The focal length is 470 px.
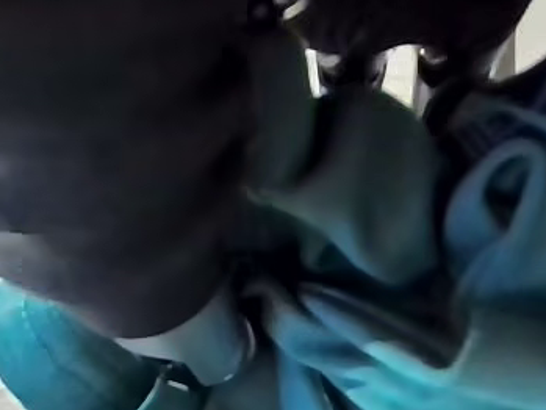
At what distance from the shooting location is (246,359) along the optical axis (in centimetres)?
8.7

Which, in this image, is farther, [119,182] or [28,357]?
[28,357]

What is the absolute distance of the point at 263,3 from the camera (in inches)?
2.36

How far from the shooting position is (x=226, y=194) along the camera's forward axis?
0.074m

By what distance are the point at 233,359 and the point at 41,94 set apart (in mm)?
55

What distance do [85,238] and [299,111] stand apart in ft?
0.116

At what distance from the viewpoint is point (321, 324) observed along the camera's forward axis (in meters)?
0.077

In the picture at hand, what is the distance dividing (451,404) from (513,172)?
0.119 feet

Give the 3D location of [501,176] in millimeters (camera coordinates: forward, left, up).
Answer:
(69, -34, 4)

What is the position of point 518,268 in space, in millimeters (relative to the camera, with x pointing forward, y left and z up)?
(65, -36, -9)

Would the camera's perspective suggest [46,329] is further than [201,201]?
Yes

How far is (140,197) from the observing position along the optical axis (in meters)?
0.063

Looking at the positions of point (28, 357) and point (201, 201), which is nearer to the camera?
point (201, 201)

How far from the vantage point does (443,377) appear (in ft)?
0.212

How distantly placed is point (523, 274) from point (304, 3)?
0.160 ft

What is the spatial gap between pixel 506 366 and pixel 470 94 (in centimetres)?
4.8

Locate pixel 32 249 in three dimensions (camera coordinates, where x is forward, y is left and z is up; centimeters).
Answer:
(6.6, 3.3, -0.6)

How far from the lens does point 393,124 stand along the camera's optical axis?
79 millimetres

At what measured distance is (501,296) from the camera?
0.067m

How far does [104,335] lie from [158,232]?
0.026m

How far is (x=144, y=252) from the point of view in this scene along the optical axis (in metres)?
0.069
